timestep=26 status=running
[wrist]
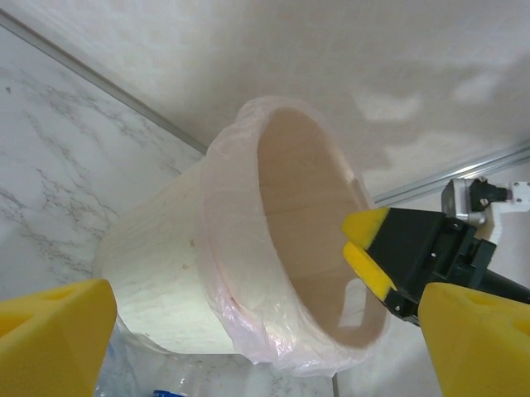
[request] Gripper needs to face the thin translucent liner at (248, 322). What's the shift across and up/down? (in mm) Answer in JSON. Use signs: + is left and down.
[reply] {"left_mm": 15, "down_mm": 140}
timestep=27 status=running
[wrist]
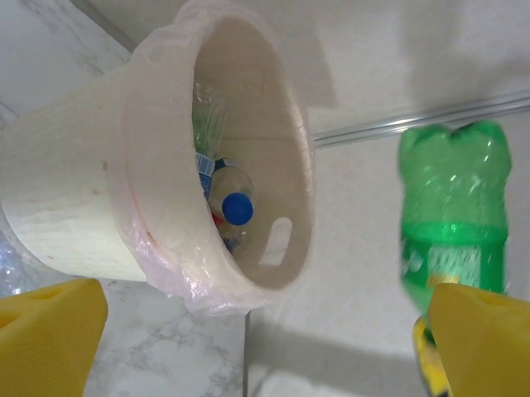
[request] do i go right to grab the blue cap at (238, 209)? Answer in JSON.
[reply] {"result": false}
